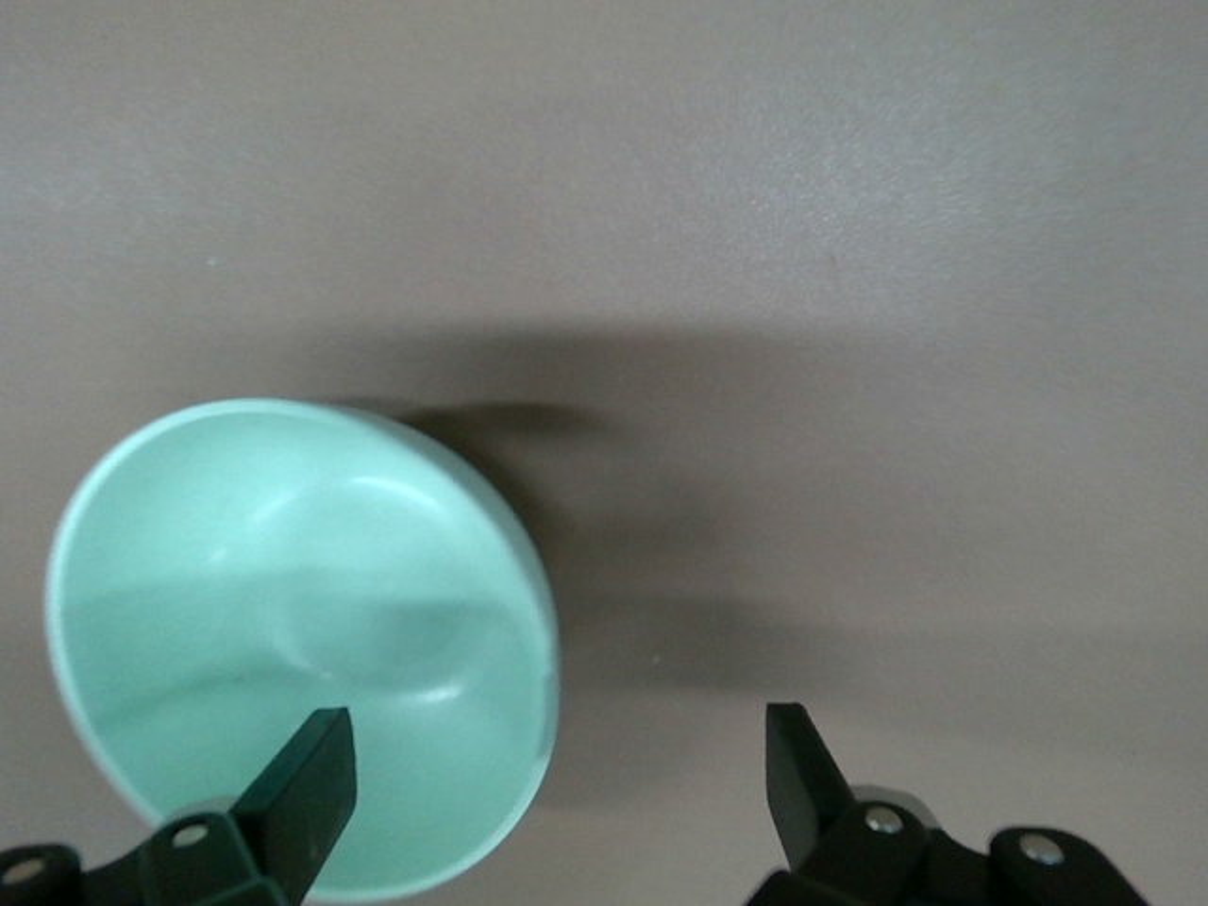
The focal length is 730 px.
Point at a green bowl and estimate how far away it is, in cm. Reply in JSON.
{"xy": [285, 623], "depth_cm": 23.2}
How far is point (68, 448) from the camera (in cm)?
23.6
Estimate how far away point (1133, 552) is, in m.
0.19
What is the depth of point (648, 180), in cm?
18.8
